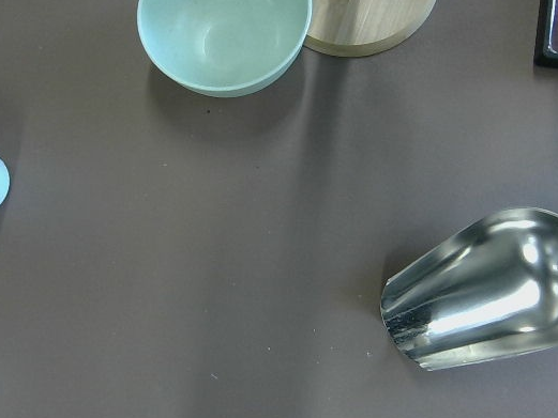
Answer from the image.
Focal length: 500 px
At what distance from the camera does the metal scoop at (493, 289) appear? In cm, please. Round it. Around 35 cm
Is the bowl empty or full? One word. Empty
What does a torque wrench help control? How tightly a fastener is turned
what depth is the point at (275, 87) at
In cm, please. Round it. Around 42 cm
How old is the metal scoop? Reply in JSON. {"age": null, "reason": "can't tell from the photo"}
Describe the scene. A dark grey-brown surface holds a pale blue-green bowl and a round wooden item at the top, with a shiny metal scoop at the lower right. A small part of a pale blue object shows at the left edge, and the corner of a black object shows at the top right.
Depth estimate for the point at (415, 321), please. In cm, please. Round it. Around 37 cm
